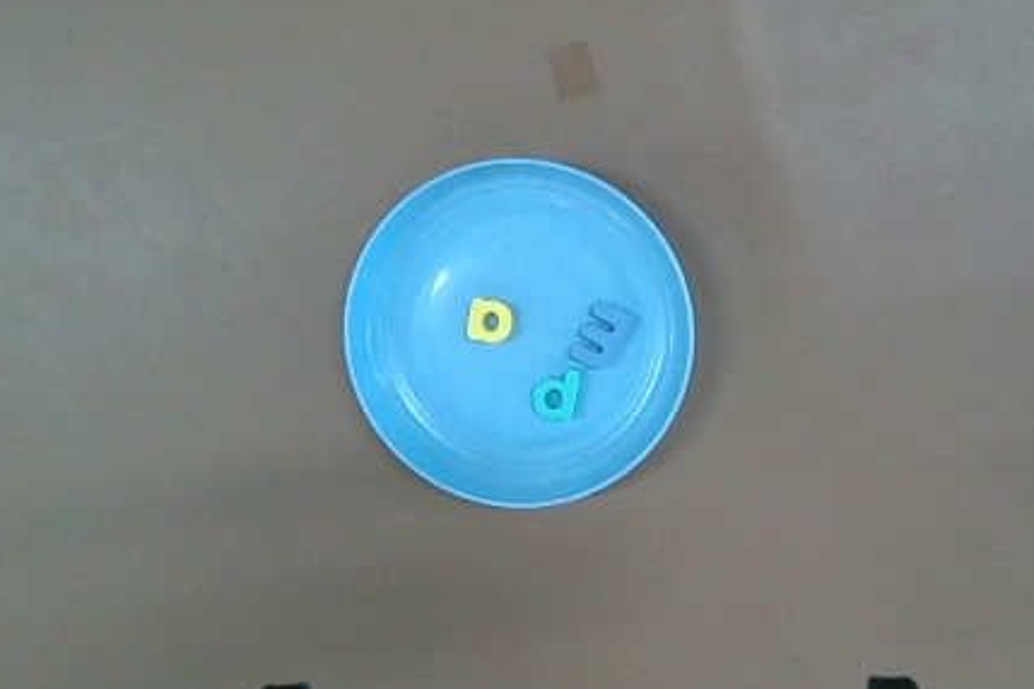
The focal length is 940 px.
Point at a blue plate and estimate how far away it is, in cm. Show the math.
Pixel: (418, 420)
Edge pixels: (343, 334), (695, 334)
Apparent size = 695 - 343 = 352 px
Physical size: about 19.9 cm
Depth = focal length * physical size / apparent size = 940 * 19.9 / 352 = 53.1 cm
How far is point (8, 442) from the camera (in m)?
0.565
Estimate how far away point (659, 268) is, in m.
0.531
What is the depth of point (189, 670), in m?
0.579
